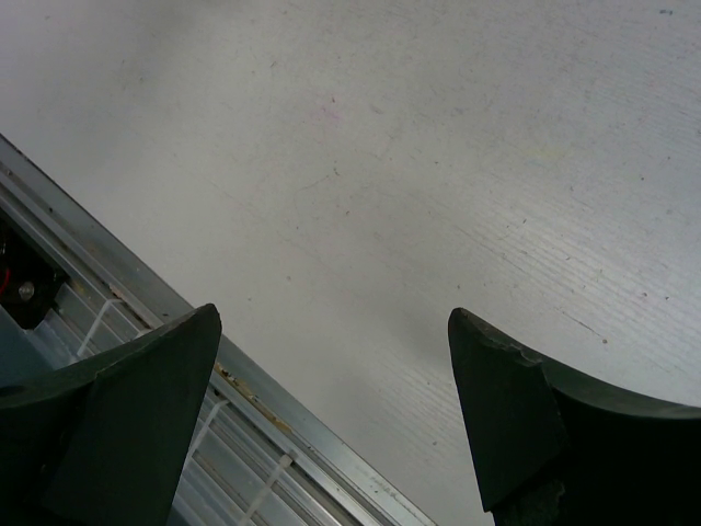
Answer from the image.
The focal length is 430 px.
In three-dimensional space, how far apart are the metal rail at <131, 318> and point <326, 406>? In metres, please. Around 0.201 metres, point to point.
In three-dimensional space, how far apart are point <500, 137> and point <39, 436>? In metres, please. Around 0.285 metres, point to point.
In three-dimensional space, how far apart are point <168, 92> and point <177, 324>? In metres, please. Around 0.344 metres, point to point.
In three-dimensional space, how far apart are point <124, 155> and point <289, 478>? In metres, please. Around 0.323 metres, point to point.
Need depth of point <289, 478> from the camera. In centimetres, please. That's 31.5 centimetres.
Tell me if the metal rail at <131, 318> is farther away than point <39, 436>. Yes
